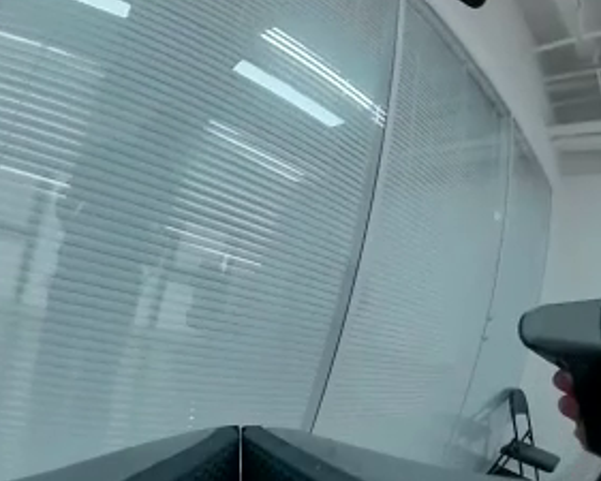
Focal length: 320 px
Distance of the spot at pixel (x=503, y=206) from the lens? (in cm) Digits only. -> 157.2
Let me check the distance from the spot at pixel (x=159, y=163) to the spot at pixel (x=503, y=206). (in cm) Digits only. -> 163.8
Give me the depth of the spot at pixel (x=159, y=163). (in cm) Digits only. -> 57.7
From the camera's point of view, is the spot at pixel (x=129, y=246) or the spot at pixel (x=375, y=430) farther away? -> spot at pixel (x=375, y=430)
Distance between the spot at pixel (x=377, y=428) and the spot at pixel (x=375, y=430) please
(in cm) Digits only. -> 1.2
Tell which is farther away: the spot at pixel (x=527, y=197) or the spot at pixel (x=377, y=428). -> spot at pixel (x=527, y=197)
